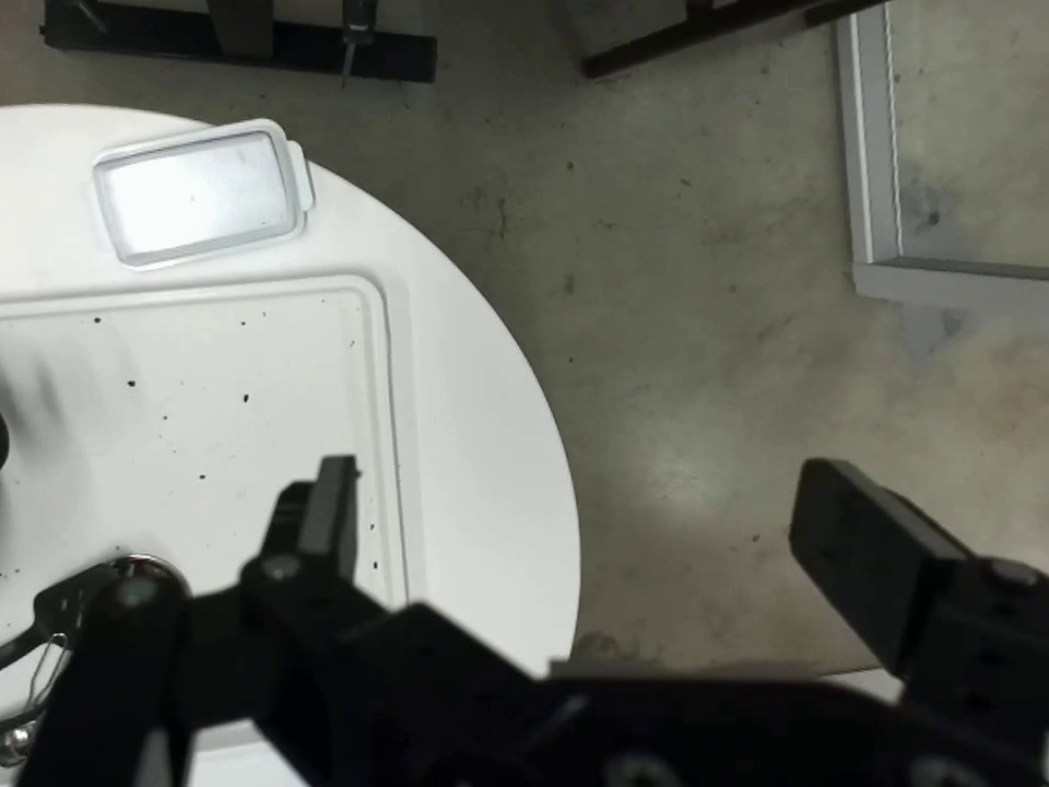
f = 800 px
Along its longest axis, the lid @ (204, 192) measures 6.6 inches.
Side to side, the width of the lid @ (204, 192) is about 3.7 inches.
